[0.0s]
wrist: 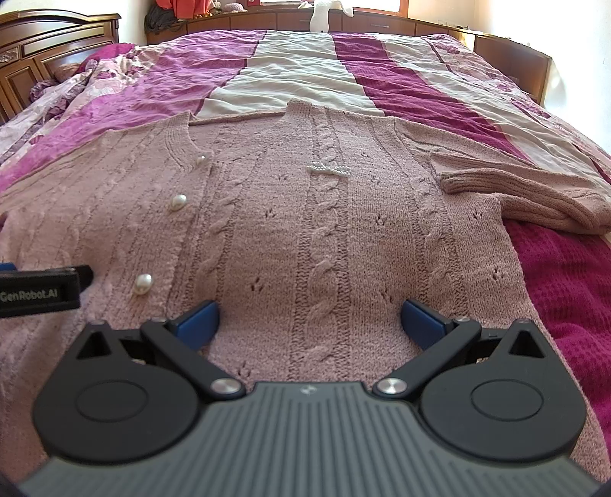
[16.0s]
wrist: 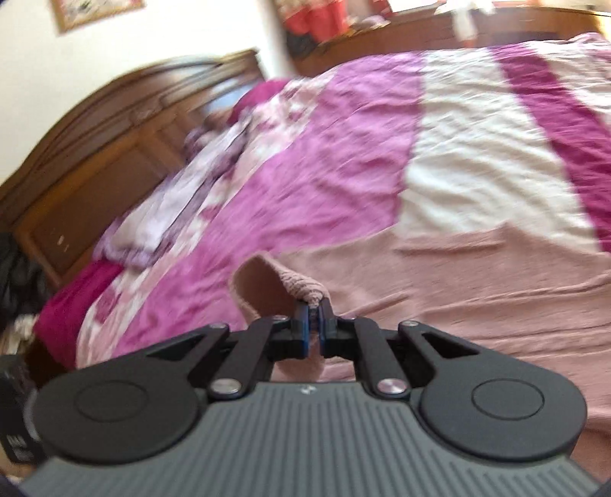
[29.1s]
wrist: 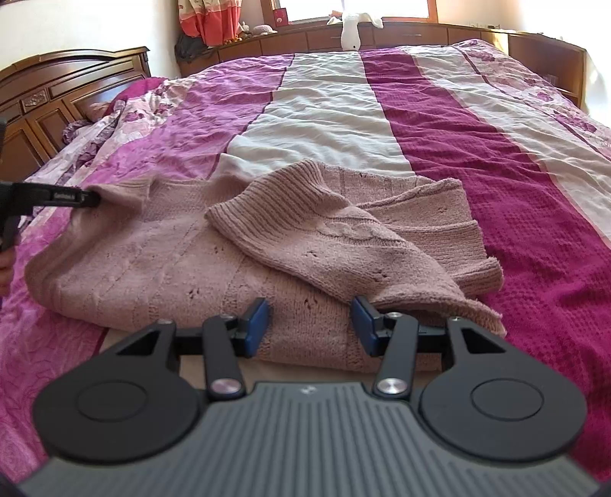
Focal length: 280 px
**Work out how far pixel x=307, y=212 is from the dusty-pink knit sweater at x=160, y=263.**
11.7 cm.

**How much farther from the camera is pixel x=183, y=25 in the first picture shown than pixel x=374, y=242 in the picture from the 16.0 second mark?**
135.4 cm.

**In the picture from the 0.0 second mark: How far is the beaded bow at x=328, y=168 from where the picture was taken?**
22.4 cm.

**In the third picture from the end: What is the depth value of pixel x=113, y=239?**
16.6 cm.

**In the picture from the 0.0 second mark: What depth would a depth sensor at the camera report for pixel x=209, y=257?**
15.5 cm.

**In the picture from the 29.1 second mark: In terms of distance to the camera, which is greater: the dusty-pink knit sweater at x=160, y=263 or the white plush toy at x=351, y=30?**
The white plush toy.

